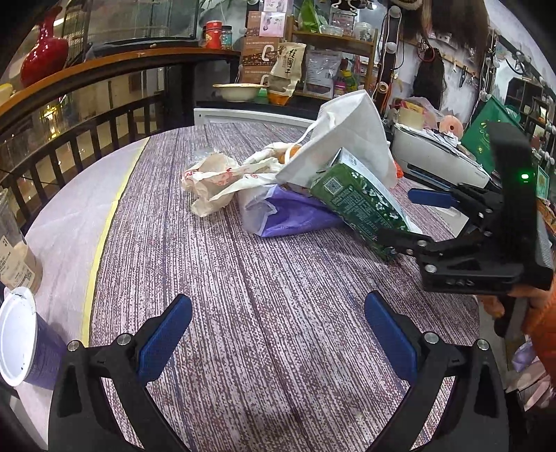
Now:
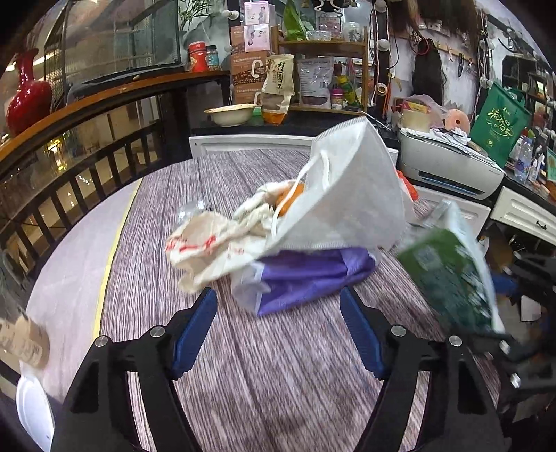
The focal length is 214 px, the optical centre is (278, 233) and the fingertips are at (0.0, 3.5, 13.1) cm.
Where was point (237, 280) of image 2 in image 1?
[251, 197]
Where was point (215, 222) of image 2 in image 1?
[231, 161]
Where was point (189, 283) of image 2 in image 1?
[202, 205]
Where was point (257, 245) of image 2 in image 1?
[269, 175]
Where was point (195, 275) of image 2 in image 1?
[210, 196]
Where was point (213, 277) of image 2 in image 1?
[230, 193]
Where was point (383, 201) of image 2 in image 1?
[370, 152]
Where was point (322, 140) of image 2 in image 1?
[329, 106]
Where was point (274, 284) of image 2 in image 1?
[279, 208]
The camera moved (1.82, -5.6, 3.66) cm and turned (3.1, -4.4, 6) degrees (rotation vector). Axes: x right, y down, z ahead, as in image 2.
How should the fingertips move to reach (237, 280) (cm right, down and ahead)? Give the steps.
In image 1: (251, 197)
Lens distortion: small
Without the rotation = (251, 197) rotated by (-3.1, 4.4, -6) degrees = (265, 211)
Shift in y = 211 - 280 = -69 px
Pixels from centre = 211 - 233 = -22 px
Depth = (focal length · move down - pixels from centre · move ahead) / shift = (214 · (-5.6) - (-22) · 3.66) / (-69) = (-1198.4 - (-80.52)) / (-69) = -1117.88 / (-69) = 16.2 cm
Right of the camera = (x - centre x) · depth / focal length = (237 - 278) · 16.2 / 214 = -3.1 cm
Down from the camera = (y - centre y) · depth / focal length = (280 - 233) · 16.2 / 214 = 3.6 cm
From the fingertips = (right, down, depth) - fingertips = (-3.1, 3.6, 16.2) - (0.0, 3.5, 13.1) = (-3.1, 0.1, 3.1) cm
Would closing now pinch that exact spot? no
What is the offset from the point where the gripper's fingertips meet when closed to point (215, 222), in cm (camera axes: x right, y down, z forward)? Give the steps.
In image 1: (231, 161)
Lens distortion: too large to triangulate
Depth by eye ≈ 20.6 cm
Right of the camera ≈ -6.3 cm
Down from the camera ≈ -1.1 cm
From the fingertips = (right, down, depth) - fingertips = (-6.3, -1.1, 20.6) - (0.0, 3.5, 13.1) = (-6.3, -4.6, 7.5) cm
Would closing now pinch that exact spot? no
